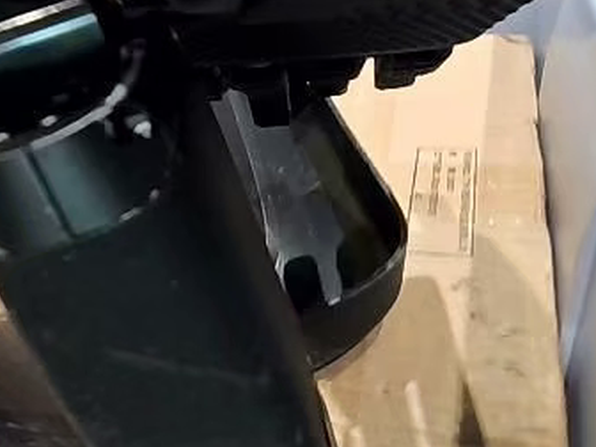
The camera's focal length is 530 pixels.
**I need to know if the spot at [259, 357] is closer than 0.03 m to the camera.
1) No
2) Yes**
1

**The spot at [121, 382] — depth?
1) 0.069 m
2) 0.113 m
3) 0.186 m
4) 0.042 m**
1

**The spot at [465, 320] and the spot at [75, 25]: which is further from the camera?
1) the spot at [465, 320]
2) the spot at [75, 25]**
1

